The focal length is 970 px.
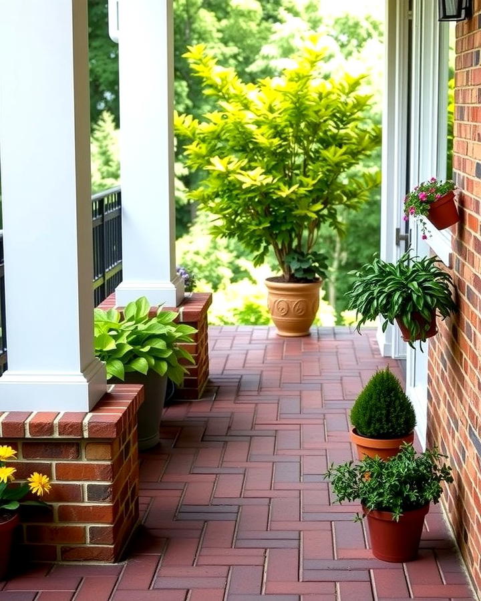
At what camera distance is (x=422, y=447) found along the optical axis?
4.86 m

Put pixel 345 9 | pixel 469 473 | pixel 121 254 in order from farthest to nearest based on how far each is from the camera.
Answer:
pixel 345 9, pixel 121 254, pixel 469 473

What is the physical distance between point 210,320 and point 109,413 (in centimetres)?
949

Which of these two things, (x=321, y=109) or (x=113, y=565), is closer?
(x=113, y=565)

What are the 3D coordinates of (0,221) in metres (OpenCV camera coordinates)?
(-4.31, -1.42, 17.44)

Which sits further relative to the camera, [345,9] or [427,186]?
[345,9]

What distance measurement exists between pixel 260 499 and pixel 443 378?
948 millimetres

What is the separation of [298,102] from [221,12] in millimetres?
8858

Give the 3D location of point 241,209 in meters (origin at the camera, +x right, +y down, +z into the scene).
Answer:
(0.01, -0.72, 7.69)

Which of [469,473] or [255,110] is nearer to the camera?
[469,473]

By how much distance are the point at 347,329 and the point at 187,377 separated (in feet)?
7.95

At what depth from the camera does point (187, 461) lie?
188 inches

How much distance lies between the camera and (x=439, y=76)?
16.2 feet

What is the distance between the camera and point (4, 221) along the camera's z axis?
348 centimetres

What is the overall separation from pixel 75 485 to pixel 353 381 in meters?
3.06

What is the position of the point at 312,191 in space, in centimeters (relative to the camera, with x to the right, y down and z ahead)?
(57, -86, 773)

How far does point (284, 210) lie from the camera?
7.66 metres

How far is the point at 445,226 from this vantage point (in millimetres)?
3699

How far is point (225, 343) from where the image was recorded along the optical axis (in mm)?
7445

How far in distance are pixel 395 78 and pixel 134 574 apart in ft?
14.4

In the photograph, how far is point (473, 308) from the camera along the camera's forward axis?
11.0 ft

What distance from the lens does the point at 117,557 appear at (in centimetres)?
359

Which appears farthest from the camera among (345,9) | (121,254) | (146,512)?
(345,9)
